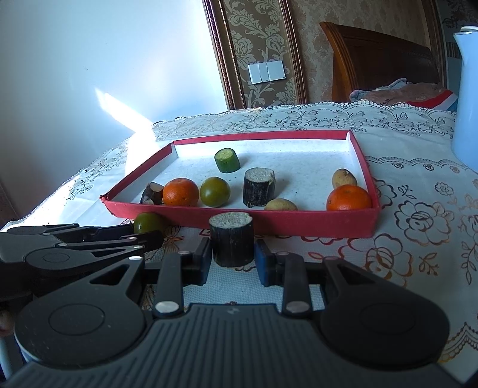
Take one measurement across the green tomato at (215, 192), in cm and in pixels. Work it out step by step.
Actual size ≈ 3.4 cm
Endpoints: (200, 192), (230, 192)
Size in pixels = 230 - 200 = 30 px
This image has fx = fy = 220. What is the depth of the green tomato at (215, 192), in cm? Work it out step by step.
Distance = focal length * actual size / size in pixels = 220 * 3.4 / 30 = 24.9 cm
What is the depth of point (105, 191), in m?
0.369
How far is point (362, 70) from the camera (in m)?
0.956
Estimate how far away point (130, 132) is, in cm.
86.4
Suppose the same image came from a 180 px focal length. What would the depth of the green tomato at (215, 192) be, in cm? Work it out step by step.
Distance = focal length * actual size / size in pixels = 180 * 3.4 / 30 = 20.4 cm
